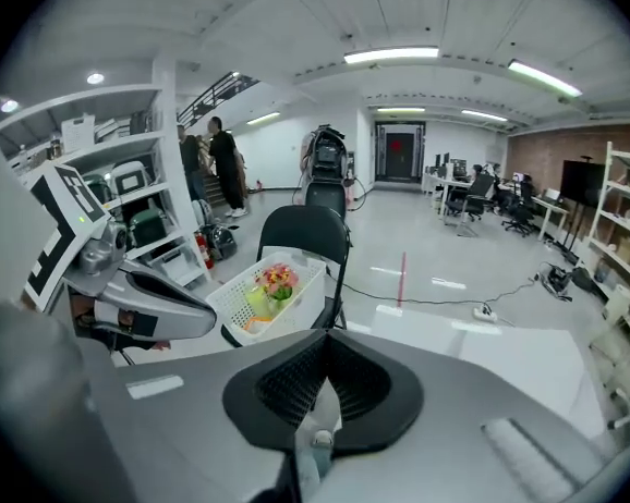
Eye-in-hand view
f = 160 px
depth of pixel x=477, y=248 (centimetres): 160
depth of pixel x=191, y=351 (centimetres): 89
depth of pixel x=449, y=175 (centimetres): 223
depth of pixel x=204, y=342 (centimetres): 95
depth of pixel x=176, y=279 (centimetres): 123
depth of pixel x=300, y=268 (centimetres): 65
